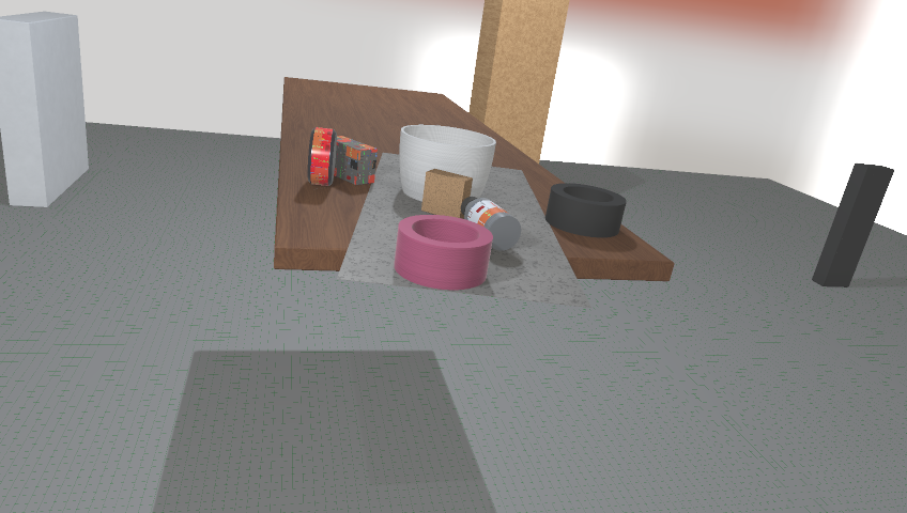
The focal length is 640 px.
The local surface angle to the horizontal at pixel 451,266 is 90°.
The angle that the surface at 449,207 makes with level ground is 90°.
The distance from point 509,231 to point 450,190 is 13 cm.
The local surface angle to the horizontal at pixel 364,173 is 90°.
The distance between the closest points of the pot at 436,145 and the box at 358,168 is 4 cm.
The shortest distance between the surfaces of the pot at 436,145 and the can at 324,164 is 10 cm.
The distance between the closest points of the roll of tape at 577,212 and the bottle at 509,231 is 11 cm.
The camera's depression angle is 21°.
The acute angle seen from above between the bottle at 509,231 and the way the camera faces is 26°.
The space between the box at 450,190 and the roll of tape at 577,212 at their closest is 12 cm.
